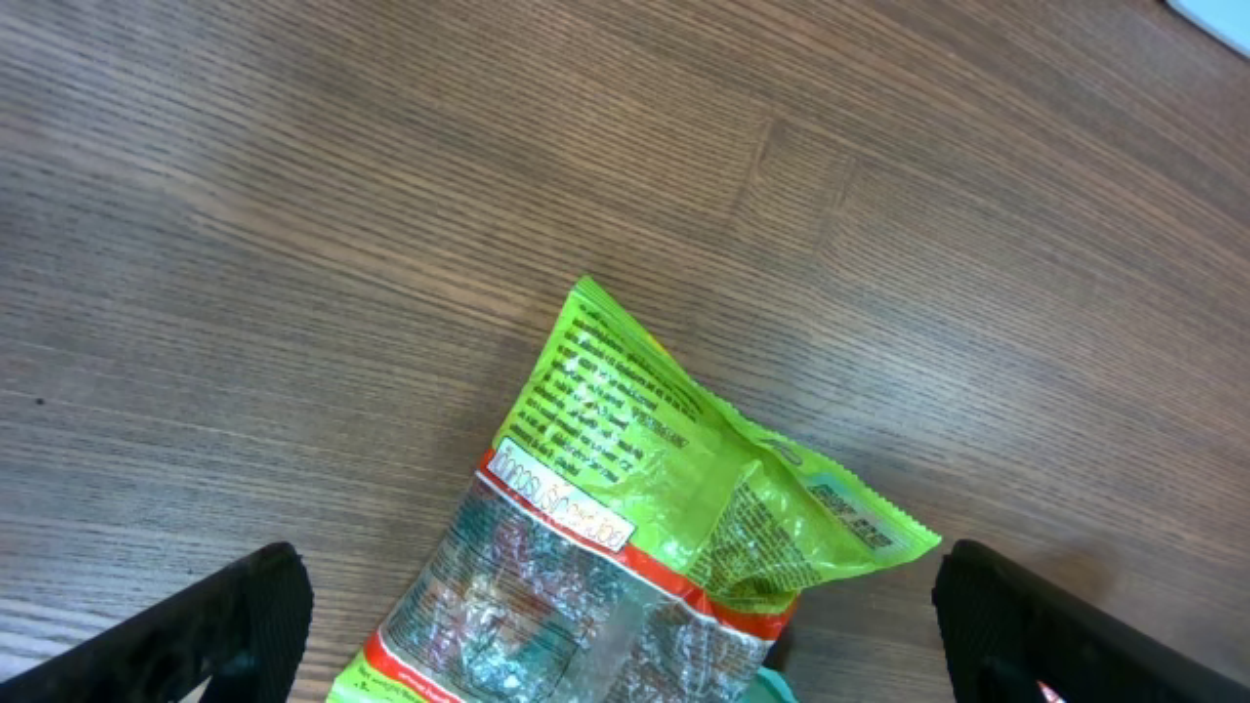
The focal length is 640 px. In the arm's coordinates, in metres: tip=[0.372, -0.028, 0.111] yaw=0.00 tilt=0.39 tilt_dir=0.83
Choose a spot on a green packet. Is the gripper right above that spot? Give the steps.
Green packet: at (653, 520)
Spot straight below the gripper: (530, 400)
Offset right in the picture ≈ 0.033 m
Offset up in the picture ≈ -0.033 m
Picture right, in the arm's axes = (cos(yaw), sin(yaw)) = (cos(0.00), sin(0.00)) = (1.000, 0.000)
Picture up, in the arm's axes = (-sin(yaw), cos(yaw)) = (0.000, 1.000)
Move = offset right × picture right + offset up × picture up = 0.033 × (1.000, 0.000) + (-0.033) × (0.000, 1.000) = (0.033, -0.033) m
Goal = tip + move = (0.372, -0.028) + (0.033, -0.033) = (0.405, -0.061) m
Distance to move = √(0.033² + (-0.033)²) = 0.047 m
Lined up (within 0.02 m)? 0.047 ≥ 0.02, so no
